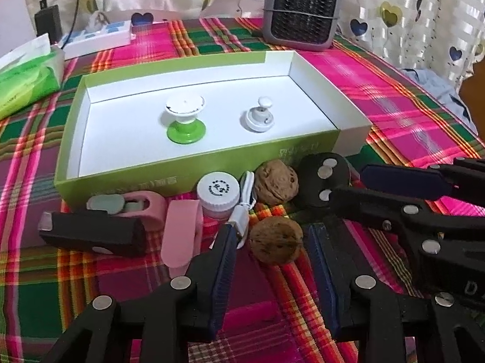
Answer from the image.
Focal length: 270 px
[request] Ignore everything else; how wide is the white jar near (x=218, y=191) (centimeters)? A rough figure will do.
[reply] 3 centimeters
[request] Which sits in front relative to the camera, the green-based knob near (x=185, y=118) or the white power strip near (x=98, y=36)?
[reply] the green-based knob
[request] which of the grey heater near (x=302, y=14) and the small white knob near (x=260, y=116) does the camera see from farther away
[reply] the grey heater
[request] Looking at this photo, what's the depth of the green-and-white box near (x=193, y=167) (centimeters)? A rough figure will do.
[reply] 16 centimeters
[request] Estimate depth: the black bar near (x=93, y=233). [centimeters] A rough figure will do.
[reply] 12 centimeters
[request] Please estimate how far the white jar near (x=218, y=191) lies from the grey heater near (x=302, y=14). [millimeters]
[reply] 328 millimeters
